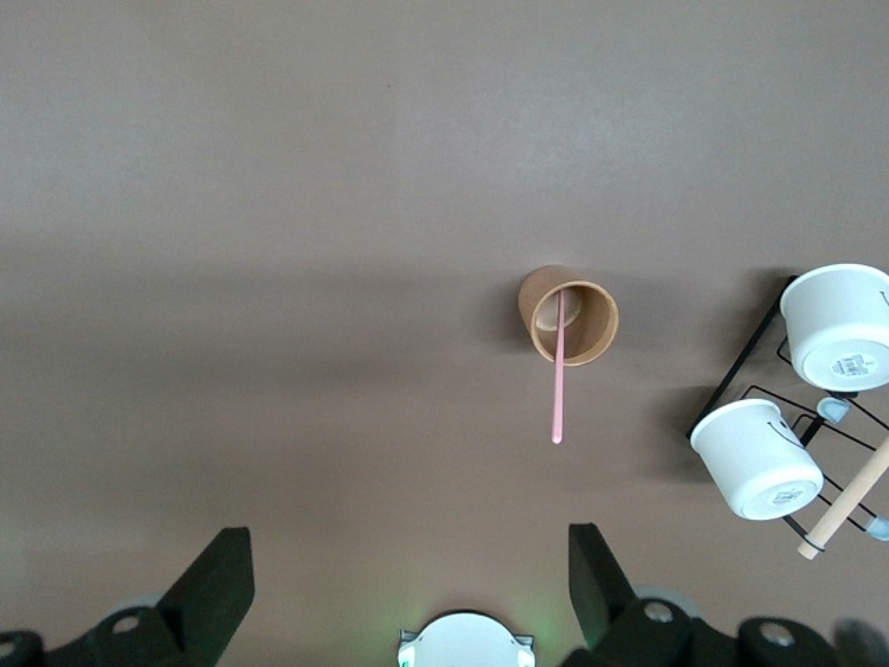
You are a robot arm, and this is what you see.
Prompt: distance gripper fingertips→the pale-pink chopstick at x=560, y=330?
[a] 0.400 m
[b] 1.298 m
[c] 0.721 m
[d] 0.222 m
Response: a

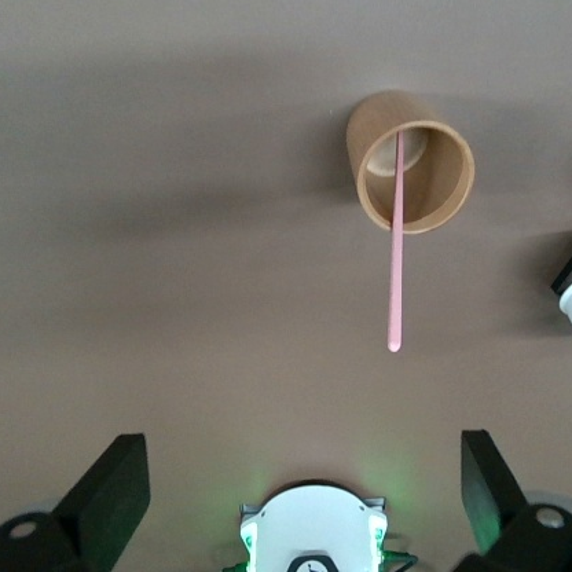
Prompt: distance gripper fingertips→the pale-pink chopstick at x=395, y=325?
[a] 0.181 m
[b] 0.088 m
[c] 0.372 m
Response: a

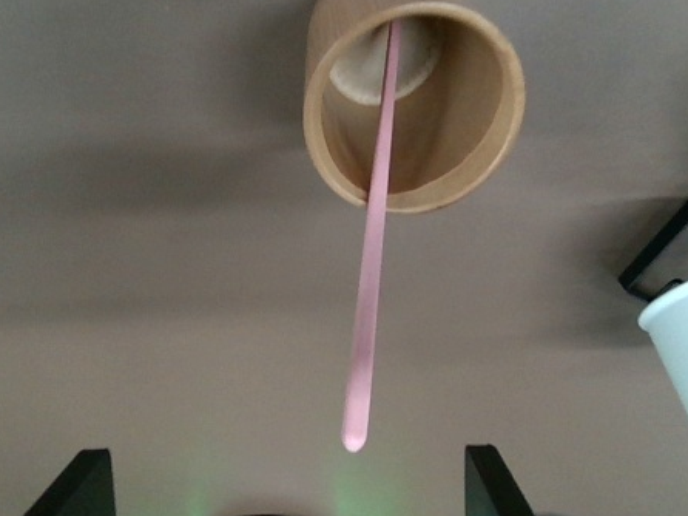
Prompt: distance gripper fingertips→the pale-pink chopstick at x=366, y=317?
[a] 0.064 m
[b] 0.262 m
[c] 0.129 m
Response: a

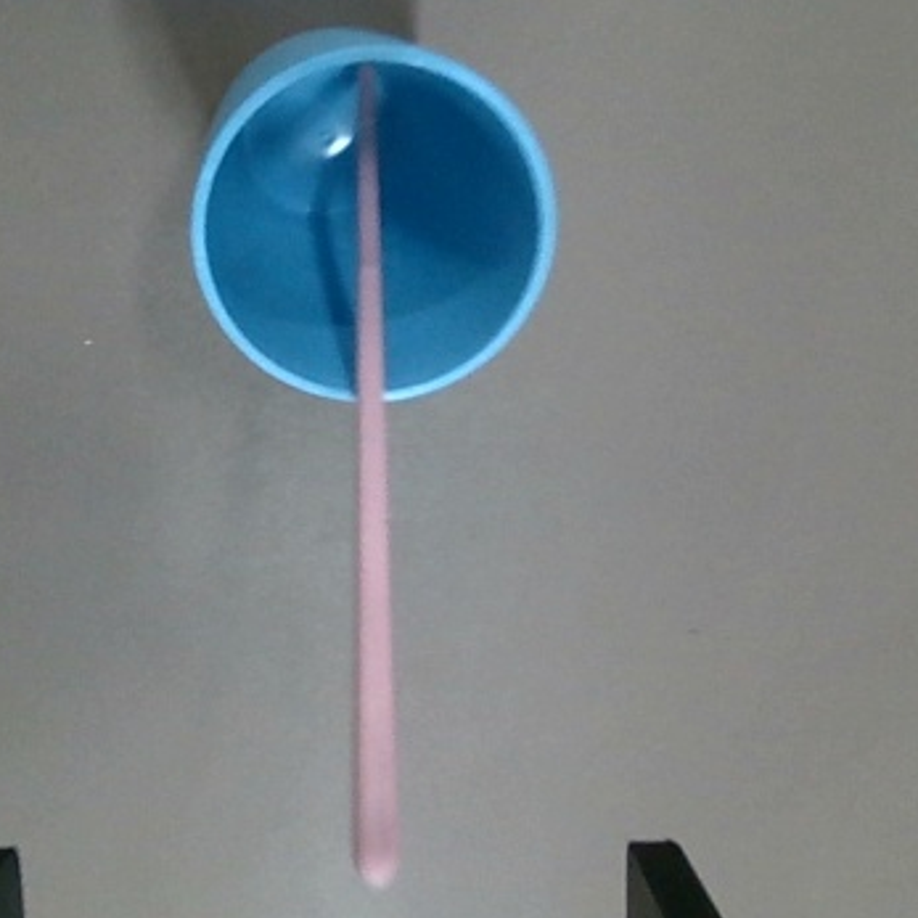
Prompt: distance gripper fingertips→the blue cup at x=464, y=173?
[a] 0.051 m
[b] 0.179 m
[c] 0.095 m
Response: b

